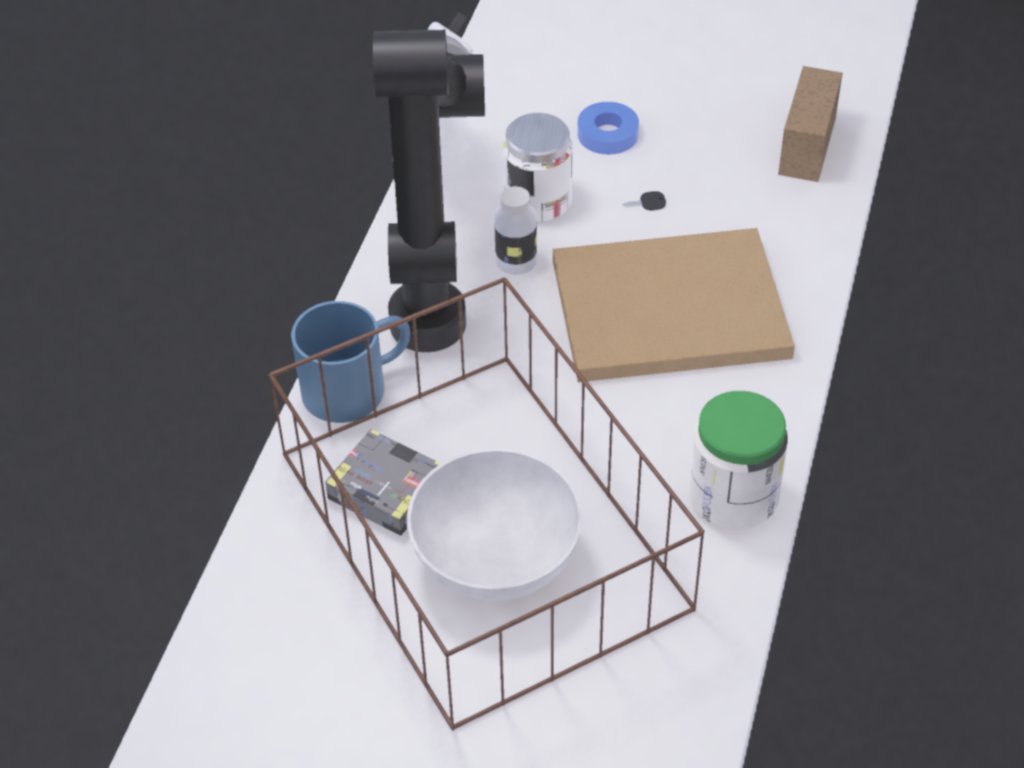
> What's the camera depth reading for the box at pixel (381, 479)?
A: 1.71 meters
B: 0.78 meters
C: 0.36 meters
D: 3.73 meters
A: 1.71 meters
> Along the optical axis, what's the offset from the bottle at pixel (515, 232) to the surface at (767, 44)?
A: 0.30 meters
B: 0.63 meters
A: 0.30 meters
> I'd like to know which is nearer the camera: the surface at (290, 377) or the surface at (613, 497).
A: the surface at (290, 377)
B: the surface at (613, 497)
B: the surface at (613, 497)
